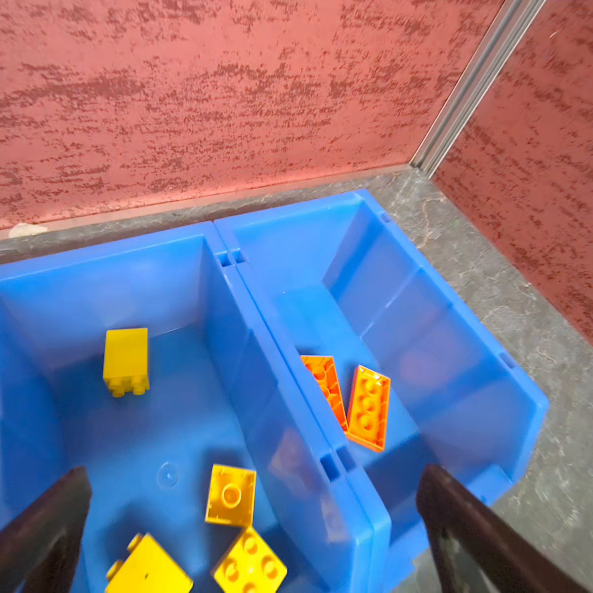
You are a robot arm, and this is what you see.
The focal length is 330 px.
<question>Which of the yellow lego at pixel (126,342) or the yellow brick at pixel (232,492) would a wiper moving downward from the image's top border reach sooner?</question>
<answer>the yellow lego</answer>
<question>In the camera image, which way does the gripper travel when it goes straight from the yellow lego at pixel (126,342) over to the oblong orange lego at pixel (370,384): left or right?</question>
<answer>right</answer>
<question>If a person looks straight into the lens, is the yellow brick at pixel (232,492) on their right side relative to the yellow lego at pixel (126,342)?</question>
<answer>no</answer>
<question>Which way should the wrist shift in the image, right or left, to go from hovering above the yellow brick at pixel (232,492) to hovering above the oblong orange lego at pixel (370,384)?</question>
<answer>right</answer>
